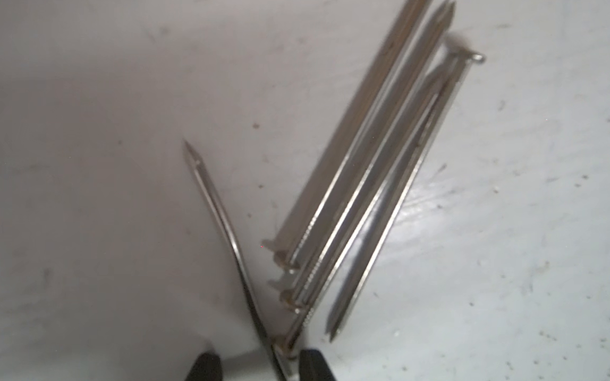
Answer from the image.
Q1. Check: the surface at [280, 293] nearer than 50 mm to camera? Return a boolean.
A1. false

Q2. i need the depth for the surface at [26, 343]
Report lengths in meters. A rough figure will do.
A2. It's 0.08 m away.

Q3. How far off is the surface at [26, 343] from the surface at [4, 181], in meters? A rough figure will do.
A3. Approximately 0.04 m.

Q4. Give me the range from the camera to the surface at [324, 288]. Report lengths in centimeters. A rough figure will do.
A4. Depth: 10 cm.

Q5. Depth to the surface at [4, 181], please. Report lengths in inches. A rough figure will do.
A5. Its depth is about 3 in.

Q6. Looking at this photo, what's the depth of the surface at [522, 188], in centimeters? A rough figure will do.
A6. Depth: 10 cm.

